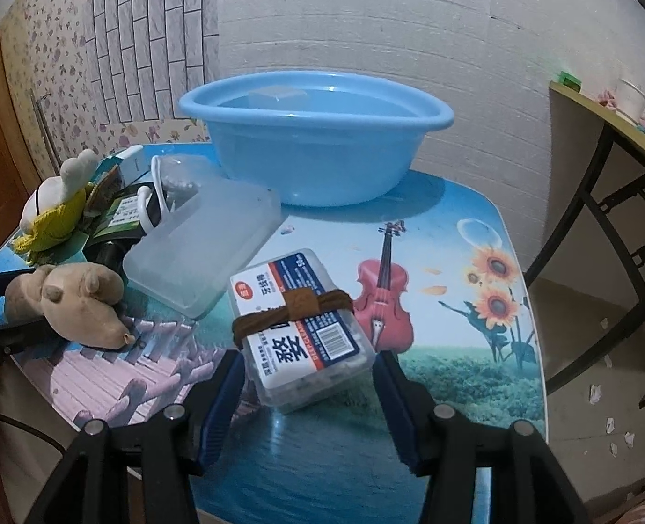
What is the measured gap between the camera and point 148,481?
1.63 inches

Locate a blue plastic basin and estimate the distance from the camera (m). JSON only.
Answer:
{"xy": [313, 139], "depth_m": 0.170}

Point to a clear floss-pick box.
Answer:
(302, 330)

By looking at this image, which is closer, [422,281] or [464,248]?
[422,281]

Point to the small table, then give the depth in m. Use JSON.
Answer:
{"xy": [453, 362], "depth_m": 0.146}

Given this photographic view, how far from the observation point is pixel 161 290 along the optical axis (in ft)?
0.482

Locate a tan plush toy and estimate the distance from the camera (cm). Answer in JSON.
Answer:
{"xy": [74, 301], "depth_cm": 11.0}

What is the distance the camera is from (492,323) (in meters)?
0.167

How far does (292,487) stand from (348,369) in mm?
60

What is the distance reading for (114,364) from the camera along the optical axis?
0.127 m

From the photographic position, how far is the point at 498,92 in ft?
1.730

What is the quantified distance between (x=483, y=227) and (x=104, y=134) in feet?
4.403

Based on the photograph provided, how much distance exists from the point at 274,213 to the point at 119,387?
16.0 cm

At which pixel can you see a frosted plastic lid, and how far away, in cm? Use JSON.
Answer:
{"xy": [205, 244], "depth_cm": 16.2}

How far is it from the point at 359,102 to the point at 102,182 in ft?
1.003

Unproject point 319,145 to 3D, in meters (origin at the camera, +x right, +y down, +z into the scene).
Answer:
(-0.001, -0.077, 0.178)

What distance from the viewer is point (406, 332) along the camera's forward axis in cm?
16.0

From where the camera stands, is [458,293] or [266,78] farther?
[266,78]

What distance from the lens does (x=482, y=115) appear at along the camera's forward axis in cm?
58.6

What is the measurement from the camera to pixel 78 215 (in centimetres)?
20.3

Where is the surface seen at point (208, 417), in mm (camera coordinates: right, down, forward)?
(-33, 45, 69)

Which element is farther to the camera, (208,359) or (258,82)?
(258,82)
